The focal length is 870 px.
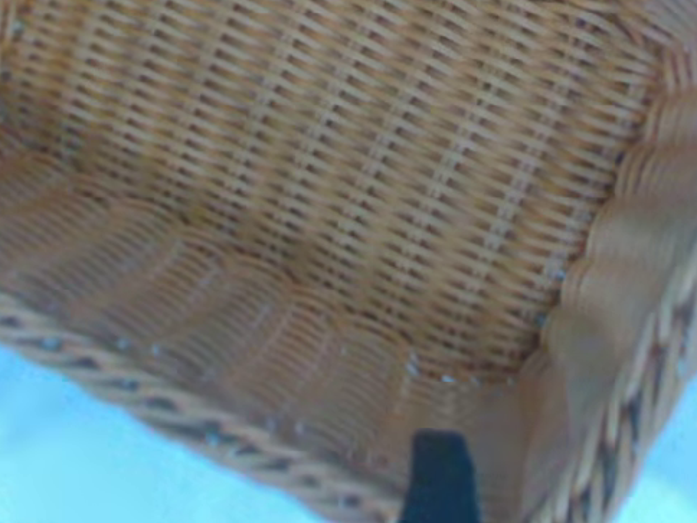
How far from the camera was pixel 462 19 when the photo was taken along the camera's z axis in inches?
11.42

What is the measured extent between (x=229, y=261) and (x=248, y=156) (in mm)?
38

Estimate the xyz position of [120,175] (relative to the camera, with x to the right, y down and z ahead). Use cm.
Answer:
(-8.3, -3.2, 32.0)

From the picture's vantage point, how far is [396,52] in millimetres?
296

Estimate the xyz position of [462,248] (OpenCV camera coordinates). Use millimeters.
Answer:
(38, -4, 295)

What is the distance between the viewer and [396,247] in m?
0.302

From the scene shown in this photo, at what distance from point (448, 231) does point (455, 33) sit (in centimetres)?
6.5

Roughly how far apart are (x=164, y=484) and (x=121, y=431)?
0.027 metres

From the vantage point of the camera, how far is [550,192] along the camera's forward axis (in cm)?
28.8

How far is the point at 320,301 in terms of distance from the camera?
0.305 metres

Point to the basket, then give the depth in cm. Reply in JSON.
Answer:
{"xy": [339, 196], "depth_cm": 30.4}

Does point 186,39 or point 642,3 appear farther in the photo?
point 186,39

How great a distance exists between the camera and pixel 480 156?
29.1 centimetres

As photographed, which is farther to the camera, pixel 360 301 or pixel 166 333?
pixel 360 301

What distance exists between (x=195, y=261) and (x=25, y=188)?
0.214ft

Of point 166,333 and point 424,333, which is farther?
point 424,333

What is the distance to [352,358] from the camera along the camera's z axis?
0.938 feet

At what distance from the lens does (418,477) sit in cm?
11.0
